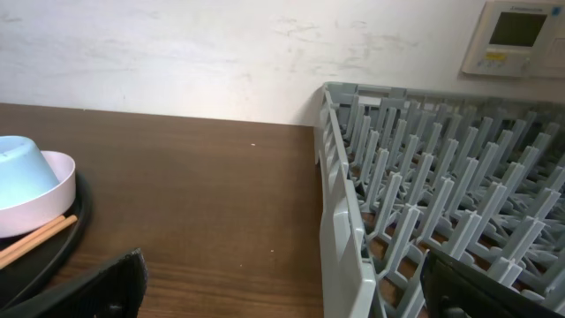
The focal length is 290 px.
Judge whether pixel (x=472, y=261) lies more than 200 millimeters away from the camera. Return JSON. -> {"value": true}
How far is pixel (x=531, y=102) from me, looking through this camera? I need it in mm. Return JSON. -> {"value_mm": 546}
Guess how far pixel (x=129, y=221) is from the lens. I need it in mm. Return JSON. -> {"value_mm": 346}
